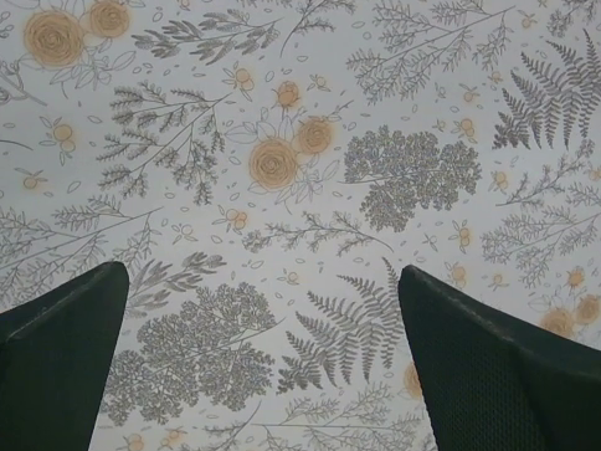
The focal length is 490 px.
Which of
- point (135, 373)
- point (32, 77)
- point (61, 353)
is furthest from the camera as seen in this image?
point (135, 373)

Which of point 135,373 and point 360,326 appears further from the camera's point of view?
point 360,326

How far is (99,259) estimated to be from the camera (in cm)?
35.0

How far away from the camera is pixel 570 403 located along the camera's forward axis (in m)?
0.069

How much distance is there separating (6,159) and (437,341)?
1.057ft

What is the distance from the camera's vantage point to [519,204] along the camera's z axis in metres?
0.462

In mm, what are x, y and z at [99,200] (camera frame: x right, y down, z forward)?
(-147, -18, 346)

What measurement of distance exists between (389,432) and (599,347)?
240mm

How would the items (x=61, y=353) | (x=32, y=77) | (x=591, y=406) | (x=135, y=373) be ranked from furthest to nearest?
(x=135, y=373) → (x=32, y=77) → (x=61, y=353) → (x=591, y=406)

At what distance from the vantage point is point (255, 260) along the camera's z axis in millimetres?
388

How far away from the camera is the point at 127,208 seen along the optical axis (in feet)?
1.157

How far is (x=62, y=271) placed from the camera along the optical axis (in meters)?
0.343

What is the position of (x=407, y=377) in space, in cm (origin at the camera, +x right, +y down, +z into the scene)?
(9.5, 13.5, 44.5)

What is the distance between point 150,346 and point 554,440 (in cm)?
33.9

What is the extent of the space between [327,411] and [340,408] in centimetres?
1.3

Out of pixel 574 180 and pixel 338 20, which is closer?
pixel 338 20

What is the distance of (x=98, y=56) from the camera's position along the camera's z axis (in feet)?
1.097

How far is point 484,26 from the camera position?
0.430 m

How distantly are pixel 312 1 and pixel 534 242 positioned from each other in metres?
0.299

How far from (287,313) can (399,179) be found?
0.147 meters

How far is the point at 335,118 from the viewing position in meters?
0.396

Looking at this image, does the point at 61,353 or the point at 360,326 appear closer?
the point at 61,353

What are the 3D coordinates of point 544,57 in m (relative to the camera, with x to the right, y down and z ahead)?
(0.221, -0.152, 0.453)
